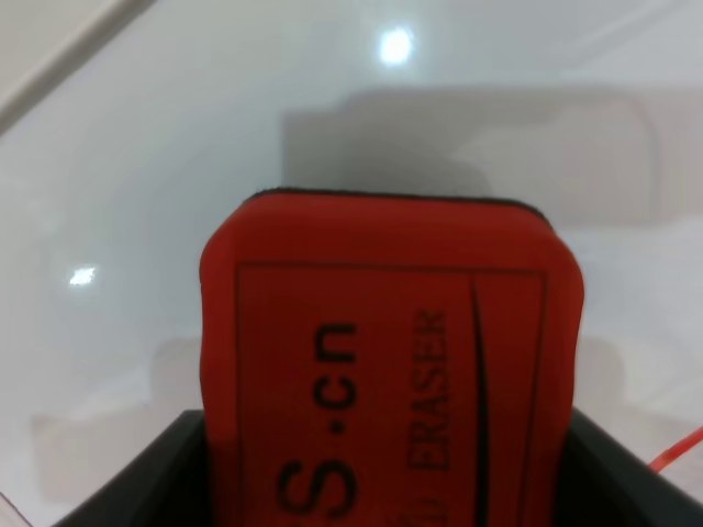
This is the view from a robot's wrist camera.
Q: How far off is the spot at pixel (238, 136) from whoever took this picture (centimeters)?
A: 14.9 centimetres
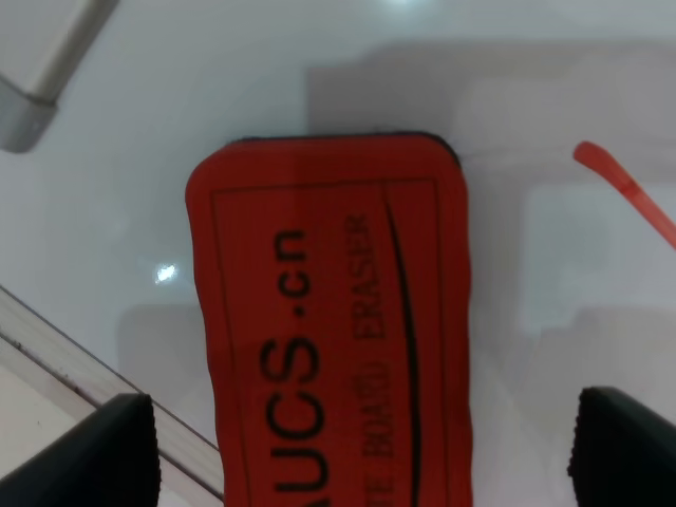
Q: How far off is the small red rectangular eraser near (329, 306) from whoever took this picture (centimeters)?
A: 13.3 centimetres
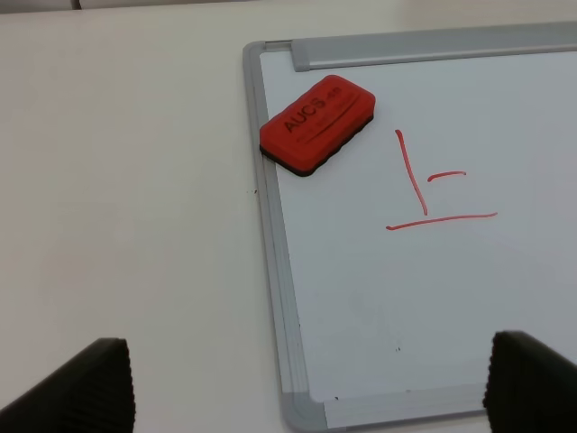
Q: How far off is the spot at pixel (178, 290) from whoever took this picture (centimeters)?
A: 35.5 centimetres
